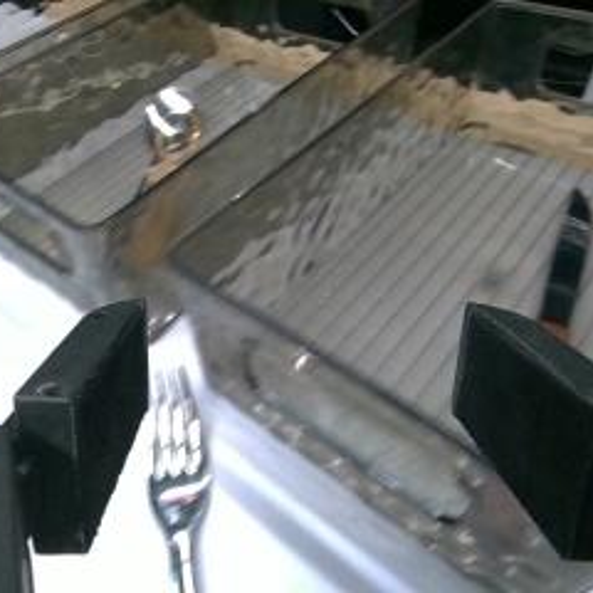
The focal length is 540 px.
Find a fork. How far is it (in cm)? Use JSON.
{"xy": [179, 483], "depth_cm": 21.0}
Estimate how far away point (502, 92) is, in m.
0.32
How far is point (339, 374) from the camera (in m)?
0.15
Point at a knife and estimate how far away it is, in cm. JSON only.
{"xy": [574, 231], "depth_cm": 27.6}
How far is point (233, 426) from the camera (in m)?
0.22
